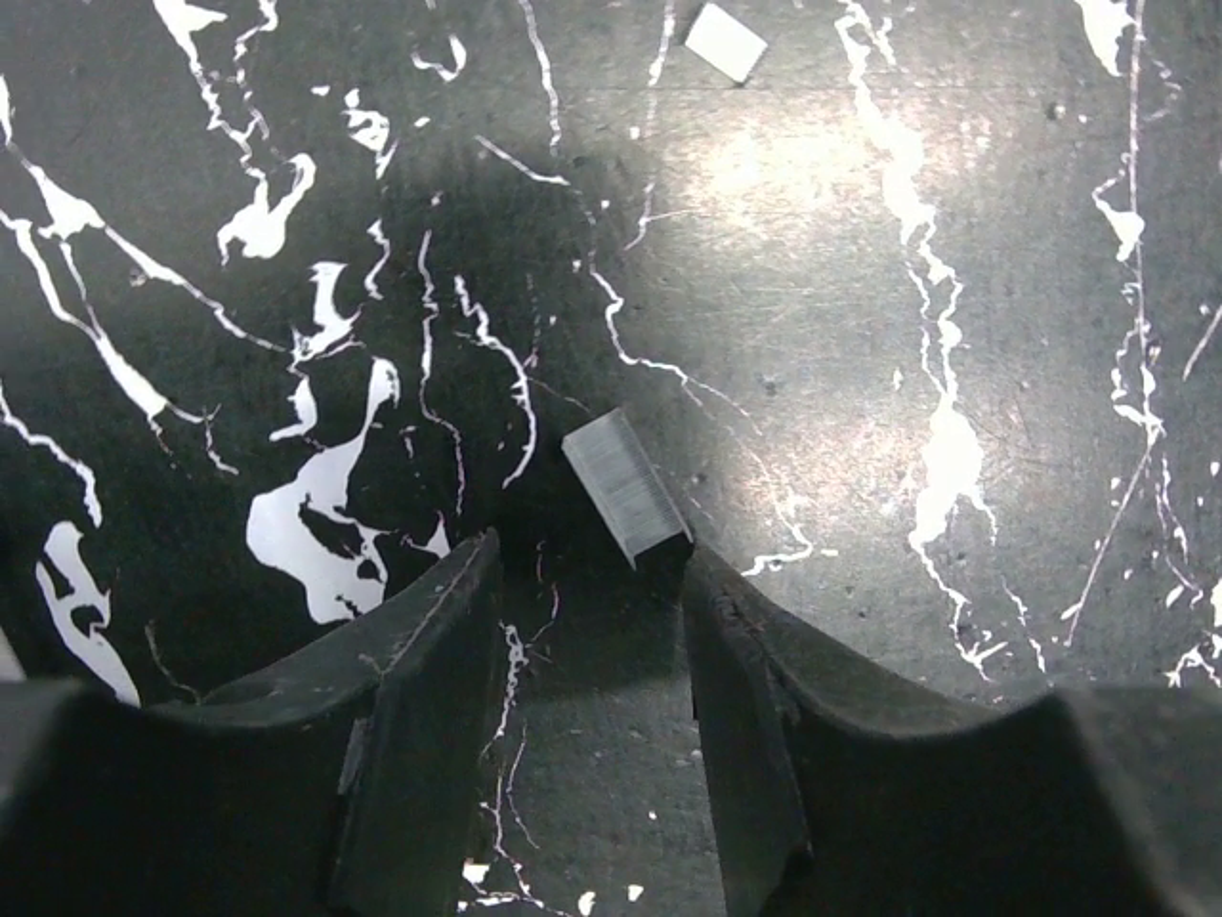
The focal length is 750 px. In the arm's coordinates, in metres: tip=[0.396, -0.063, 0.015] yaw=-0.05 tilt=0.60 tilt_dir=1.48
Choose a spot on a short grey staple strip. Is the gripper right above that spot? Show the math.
Short grey staple strip: at (629, 488)
Spot straight below the gripper: (587, 554)
Gap right in the image: about 0.008 m
Gap up in the image: about 0.014 m
Image right, in the arm's axes = (cos(yaw), sin(yaw)) = (cos(-0.05), sin(-0.05)) = (0.999, -0.050)
Image up, in the arm's axes = (-sin(yaw), cos(yaw)) = (0.050, 0.999)
Move = gap right * image right + gap up * image up = 0.008 * (0.999, -0.050) + 0.014 * (0.050, 0.999) = (0.009, 0.014) m
Goal = tip + move = (0.396, -0.063) + (0.009, 0.014) = (0.405, -0.049) m
Length of the move = sqrt(0.009^2 + 0.014^2) = 0.017 m
Lined up (within 0.02 m)? 0.017 < 0.02, so yes
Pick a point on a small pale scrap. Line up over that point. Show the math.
Small pale scrap: at (726, 42)
Spot straight below the gripper: (587, 554)
Gap right in the image: about 0.024 m
Gap up in the image: about 0.093 m
Image right, in the arm's axes = (cos(yaw), sin(yaw)) = (cos(-0.05), sin(-0.05)) = (0.999, -0.050)
Image up, in the arm's axes = (-sin(yaw), cos(yaw)) = (0.050, 0.999)
Move = gap right * image right + gap up * image up = 0.024 * (0.999, -0.050) + 0.093 * (0.050, 0.999) = (0.029, 0.092) m
Goal = tip + move = (0.396, -0.063) + (0.029, 0.092) = (0.425, 0.029) m
Length of the move = sqrt(0.029^2 + 0.092^2) = 0.096 m
Lined up to begin with (within 0.02 m)? 0.096 >= 0.02, so no
